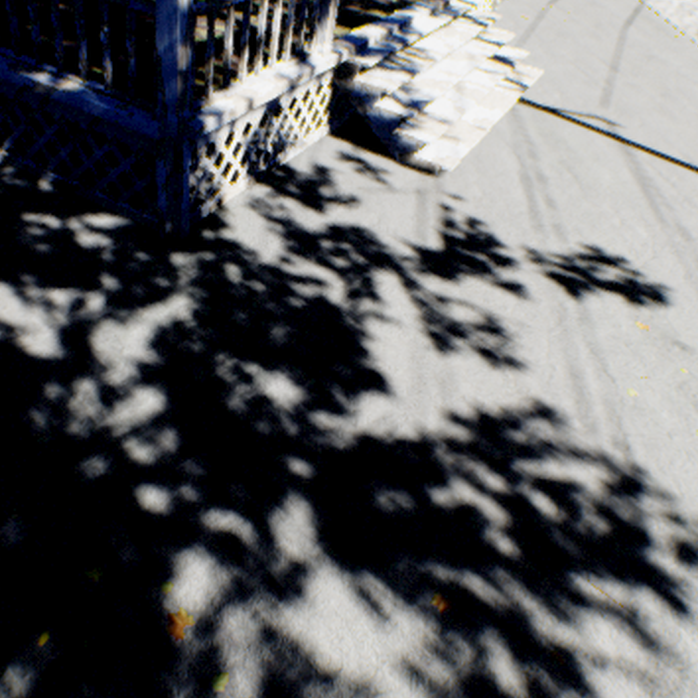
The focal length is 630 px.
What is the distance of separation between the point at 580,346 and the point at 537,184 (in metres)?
2.95

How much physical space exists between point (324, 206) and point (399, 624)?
430 centimetres

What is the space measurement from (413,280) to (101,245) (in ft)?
9.12

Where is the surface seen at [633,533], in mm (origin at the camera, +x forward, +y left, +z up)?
(4161, -1727, -1135)

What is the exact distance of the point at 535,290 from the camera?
6018mm

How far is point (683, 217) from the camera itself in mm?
7727

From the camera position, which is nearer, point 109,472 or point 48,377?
point 109,472

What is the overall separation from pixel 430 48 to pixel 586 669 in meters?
7.51

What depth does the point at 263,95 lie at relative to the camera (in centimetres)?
563

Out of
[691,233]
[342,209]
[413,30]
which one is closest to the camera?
[342,209]

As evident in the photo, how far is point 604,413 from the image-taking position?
4.95 metres

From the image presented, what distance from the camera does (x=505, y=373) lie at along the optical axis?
5062 millimetres

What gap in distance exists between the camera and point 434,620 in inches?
135

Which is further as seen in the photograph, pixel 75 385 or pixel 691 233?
pixel 691 233

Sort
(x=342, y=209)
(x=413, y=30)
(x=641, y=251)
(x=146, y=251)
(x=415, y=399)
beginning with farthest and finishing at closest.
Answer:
(x=413, y=30) > (x=641, y=251) > (x=342, y=209) > (x=146, y=251) > (x=415, y=399)

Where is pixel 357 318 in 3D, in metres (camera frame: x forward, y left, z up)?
(5.22, -0.05, 0.25)

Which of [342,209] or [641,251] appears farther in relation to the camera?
[641,251]

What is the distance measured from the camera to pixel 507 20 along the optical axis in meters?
13.5

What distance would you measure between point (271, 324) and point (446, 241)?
90.4 inches

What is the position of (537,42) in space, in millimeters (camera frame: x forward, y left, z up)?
(12537, -3500, 5837)

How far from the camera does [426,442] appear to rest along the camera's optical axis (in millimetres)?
4364

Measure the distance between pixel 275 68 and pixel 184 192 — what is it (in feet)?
5.43

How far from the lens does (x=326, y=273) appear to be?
18.4 feet
